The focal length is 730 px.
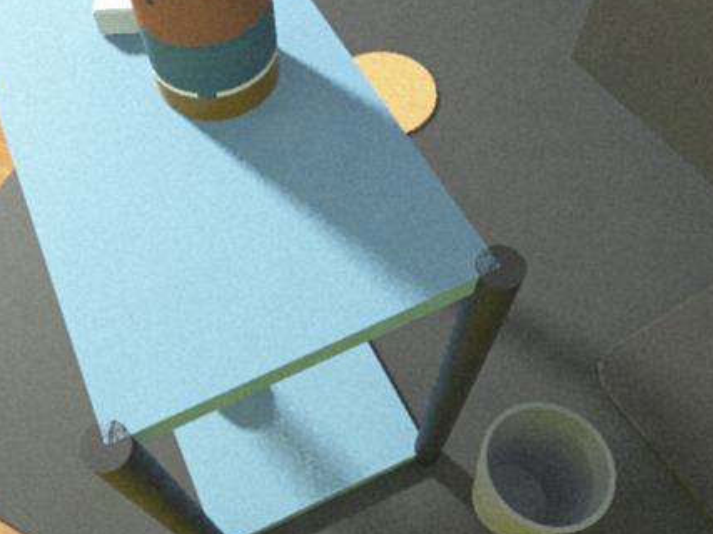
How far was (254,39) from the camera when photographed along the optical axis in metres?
0.28

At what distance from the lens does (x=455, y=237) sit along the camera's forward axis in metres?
0.28

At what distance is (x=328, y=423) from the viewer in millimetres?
510

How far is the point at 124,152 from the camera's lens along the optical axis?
0.29 metres

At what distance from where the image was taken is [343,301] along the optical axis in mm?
265

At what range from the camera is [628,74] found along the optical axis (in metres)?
0.48

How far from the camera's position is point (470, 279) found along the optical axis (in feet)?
0.89

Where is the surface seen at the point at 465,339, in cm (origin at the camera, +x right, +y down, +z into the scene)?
(4.4, 3.0, 31.6)

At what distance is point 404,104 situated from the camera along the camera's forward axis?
65.5 centimetres

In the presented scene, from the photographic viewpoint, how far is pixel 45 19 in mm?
331
